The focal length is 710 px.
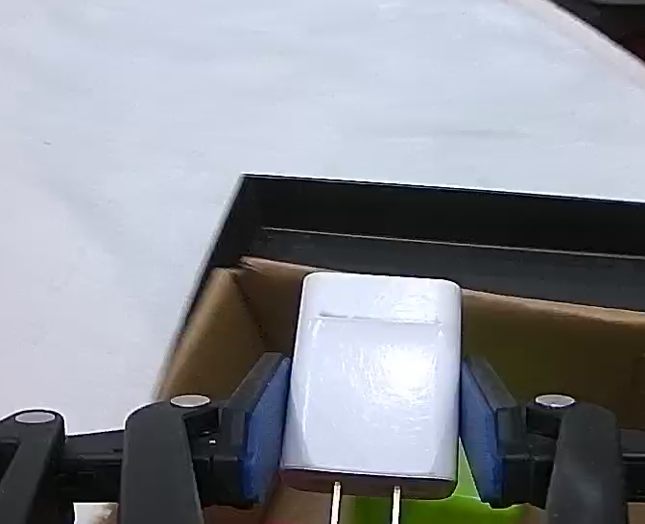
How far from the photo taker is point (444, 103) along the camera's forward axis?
0.392 metres

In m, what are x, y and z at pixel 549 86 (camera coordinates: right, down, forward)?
(0.131, -0.101, 0.391)

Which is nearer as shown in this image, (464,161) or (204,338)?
(204,338)

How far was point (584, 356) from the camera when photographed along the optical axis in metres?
0.196

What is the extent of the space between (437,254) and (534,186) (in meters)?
0.067

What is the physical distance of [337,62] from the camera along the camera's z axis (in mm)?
427

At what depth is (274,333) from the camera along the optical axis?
0.694ft

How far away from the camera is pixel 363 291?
0.132 metres

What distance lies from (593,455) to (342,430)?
0.050 meters

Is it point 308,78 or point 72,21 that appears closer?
point 308,78

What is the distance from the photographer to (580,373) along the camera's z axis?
197 millimetres

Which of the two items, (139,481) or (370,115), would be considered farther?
(370,115)

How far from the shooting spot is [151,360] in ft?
1.016

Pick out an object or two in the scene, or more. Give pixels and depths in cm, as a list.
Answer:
- open cardboard box (605, 352): 19.4 cm
- black tray (643, 237): 30.0 cm
- white plug charger (374, 381): 12.3 cm

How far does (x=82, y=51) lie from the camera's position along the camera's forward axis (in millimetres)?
469

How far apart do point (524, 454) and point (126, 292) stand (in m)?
0.271

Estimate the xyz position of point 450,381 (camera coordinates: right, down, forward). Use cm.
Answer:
(2.2, 2.1, 12.2)

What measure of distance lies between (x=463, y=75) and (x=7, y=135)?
0.288 meters
